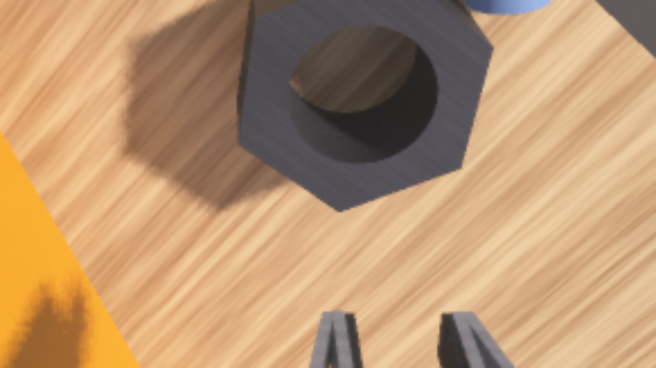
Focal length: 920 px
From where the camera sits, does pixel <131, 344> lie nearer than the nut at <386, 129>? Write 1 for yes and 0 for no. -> 0
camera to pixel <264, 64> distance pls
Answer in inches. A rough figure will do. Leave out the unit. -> 6
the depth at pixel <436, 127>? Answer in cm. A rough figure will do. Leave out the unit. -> 15
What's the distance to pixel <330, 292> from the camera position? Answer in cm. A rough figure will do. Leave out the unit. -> 19
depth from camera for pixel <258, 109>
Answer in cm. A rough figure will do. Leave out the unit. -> 15
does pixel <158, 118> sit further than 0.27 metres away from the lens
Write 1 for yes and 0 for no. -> 0
